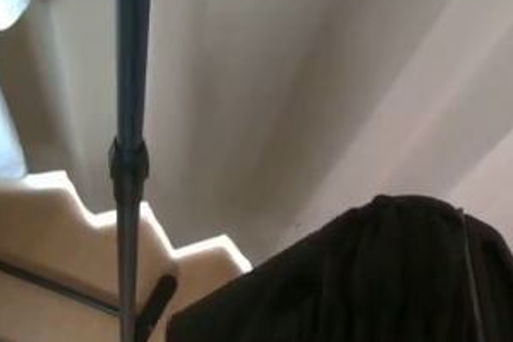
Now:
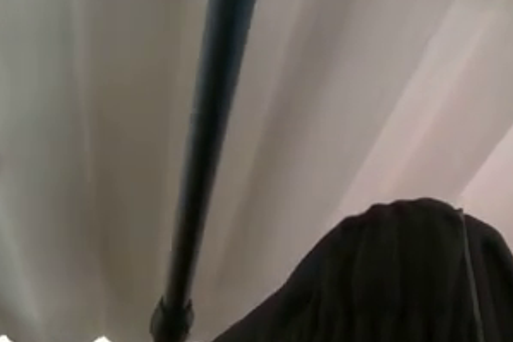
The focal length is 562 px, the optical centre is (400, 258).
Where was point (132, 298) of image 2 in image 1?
[172, 168]
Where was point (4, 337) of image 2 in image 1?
[62, 173]
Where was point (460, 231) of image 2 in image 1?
on the gripper
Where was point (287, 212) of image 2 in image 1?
[320, 123]
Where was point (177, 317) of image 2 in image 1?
[134, 155]
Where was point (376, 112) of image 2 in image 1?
[414, 38]
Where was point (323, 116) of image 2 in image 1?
[365, 30]
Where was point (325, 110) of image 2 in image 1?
[367, 24]
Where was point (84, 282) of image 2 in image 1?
hidden
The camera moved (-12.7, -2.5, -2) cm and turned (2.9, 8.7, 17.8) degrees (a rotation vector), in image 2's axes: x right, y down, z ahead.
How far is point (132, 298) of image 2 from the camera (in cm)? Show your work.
Same point in image 1: (172, 168)
Lens distortion: small
With the camera's turn undone = (172, 168) rotated by (-2.9, -8.7, -17.8) degrees = (54, 284)
Shift in x = 54 − 132 = -78 px
Pixels from centre = 54 − 400 = -346 px
Depth = (focal length × move right − pixels from centre × move ahead) ÷ shift = (562 × (-12.7) − (-346) × (-2)) ÷ (-78) = (-7137.4 − 692) ÷ (-78) = -7829.4 ÷ (-78) = 100.4 cm
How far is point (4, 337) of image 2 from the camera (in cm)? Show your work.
Same point in image 1: (62, 173)
Lens distortion: too large to triangulate
Depth ≈ 99.8 cm
